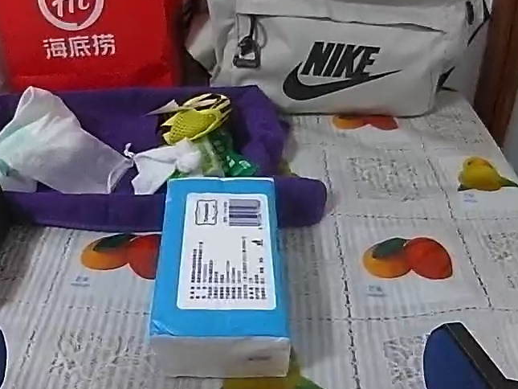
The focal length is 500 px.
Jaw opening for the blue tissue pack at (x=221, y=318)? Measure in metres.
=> About 0.088 m across.
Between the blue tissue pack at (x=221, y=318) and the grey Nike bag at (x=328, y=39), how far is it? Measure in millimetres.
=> Approximately 375 mm.
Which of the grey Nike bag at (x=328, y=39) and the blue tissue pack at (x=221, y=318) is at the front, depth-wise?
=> The blue tissue pack is nearer the lens.
